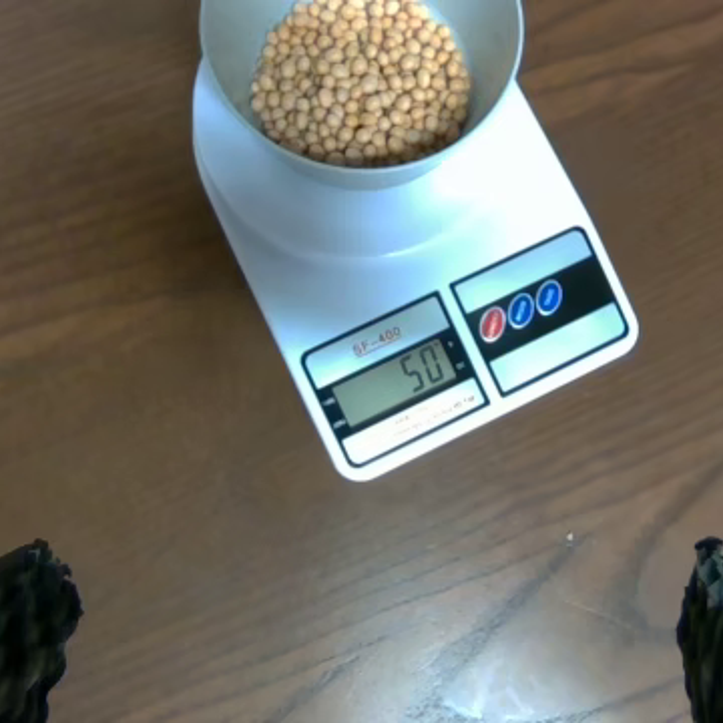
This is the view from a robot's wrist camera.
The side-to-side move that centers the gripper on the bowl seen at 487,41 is 4 cm to the right.
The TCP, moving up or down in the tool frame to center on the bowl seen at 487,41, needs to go 7 cm up.
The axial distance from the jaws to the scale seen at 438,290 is 20 cm.
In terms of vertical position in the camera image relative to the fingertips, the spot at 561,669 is further down.
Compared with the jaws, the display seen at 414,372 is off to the right.
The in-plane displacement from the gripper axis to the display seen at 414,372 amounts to 1 cm to the right and 6 cm down.
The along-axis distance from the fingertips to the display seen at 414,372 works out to 19 cm.
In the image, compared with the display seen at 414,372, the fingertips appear lower.
